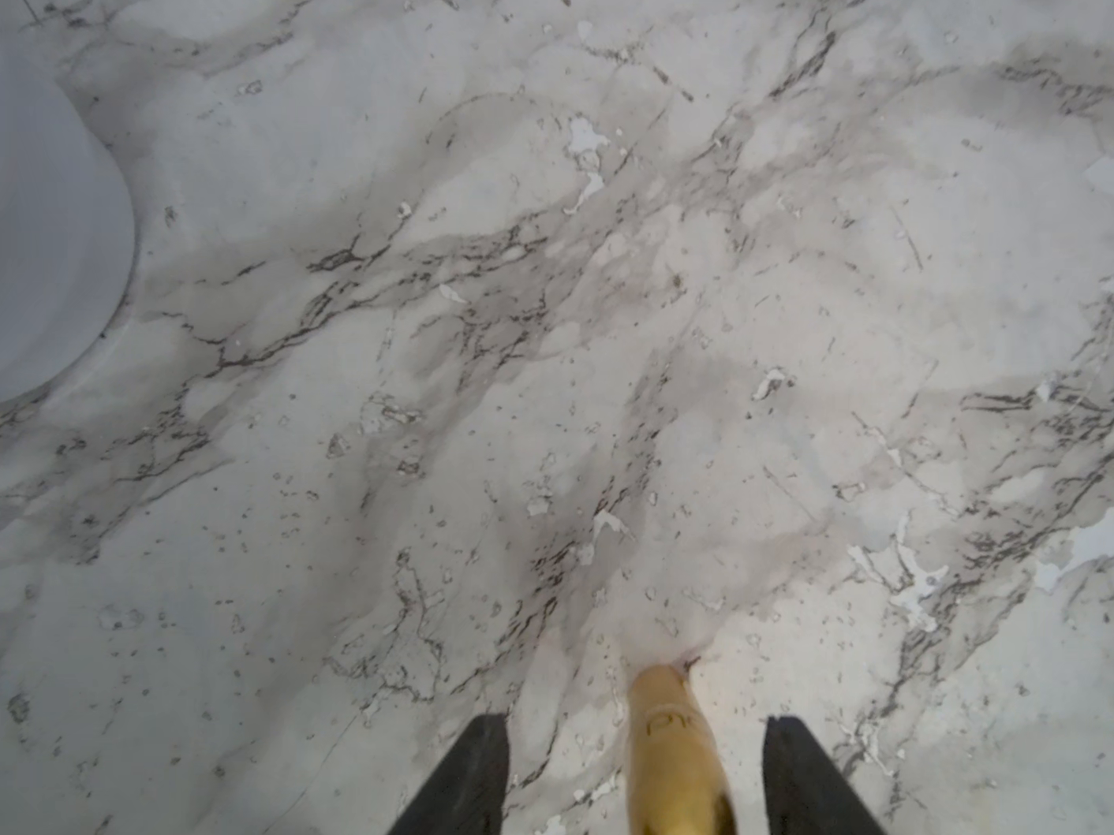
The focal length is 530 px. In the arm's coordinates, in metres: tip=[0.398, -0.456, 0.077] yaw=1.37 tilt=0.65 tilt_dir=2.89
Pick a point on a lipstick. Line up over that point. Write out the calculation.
Lipstick: at (678, 791)
Going straight down, the gripper lands at: (623, 669)
Error right in the image ≈ 0.007 m
Error up in the image ≈ -0.005 m
Image right, in the arm's axes = (cos(yaw), sin(yaw)) = (cos(1.37), sin(1.37)) = (0.199, 0.980)
Image up, in the arm's axes = (-sin(yaw), cos(yaw)) = (-0.980, 0.199)
Move = error right * image right + error up * image up = 0.007 * (0.199, 0.980) + (-0.005) * (-0.980, 0.199) = (0.006, 0.006) m
Target = tip + move = (0.398, -0.456) + (0.006, 0.006) = (0.404, -0.450) m
Distance to move = sqrt(0.006^2 + 0.006^2) = 0.008 m
Lined up already (within 0.02 m)? 0.008 < 0.02, so yes
